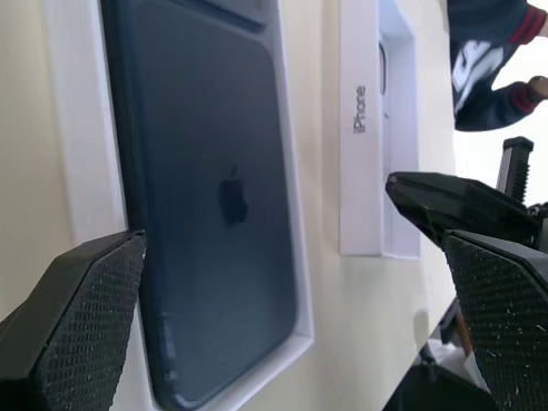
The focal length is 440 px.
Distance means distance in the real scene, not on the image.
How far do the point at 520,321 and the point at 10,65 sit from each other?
0.121 m

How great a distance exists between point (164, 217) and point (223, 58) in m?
0.060

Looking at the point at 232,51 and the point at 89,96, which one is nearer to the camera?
the point at 89,96

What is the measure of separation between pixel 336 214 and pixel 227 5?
0.167m

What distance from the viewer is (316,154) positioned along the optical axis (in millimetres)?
262

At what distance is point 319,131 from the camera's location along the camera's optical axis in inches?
10.51

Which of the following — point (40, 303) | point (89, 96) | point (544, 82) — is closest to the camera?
point (40, 303)

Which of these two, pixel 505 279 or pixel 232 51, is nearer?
pixel 505 279

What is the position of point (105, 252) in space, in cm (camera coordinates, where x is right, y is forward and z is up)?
(-3.1, 7.9, -0.9)

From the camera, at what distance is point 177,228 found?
0.115 m

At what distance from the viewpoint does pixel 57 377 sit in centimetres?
5.9

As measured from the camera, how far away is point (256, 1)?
16.3 centimetres

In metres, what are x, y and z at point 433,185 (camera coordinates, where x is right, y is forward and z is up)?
(0.068, 0.190, 0.009)

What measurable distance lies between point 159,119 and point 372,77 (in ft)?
0.645

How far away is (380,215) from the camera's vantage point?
0.271 metres

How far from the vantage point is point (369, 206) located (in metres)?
0.275

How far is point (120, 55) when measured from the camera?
104 mm

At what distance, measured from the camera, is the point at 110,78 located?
0.342 feet

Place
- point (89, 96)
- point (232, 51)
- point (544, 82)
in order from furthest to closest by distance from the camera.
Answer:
point (544, 82) → point (232, 51) → point (89, 96)

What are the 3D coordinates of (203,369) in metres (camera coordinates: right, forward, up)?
(-0.020, 0.121, -0.045)

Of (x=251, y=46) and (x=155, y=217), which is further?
(x=251, y=46)

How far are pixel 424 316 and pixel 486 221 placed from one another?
11.30 inches
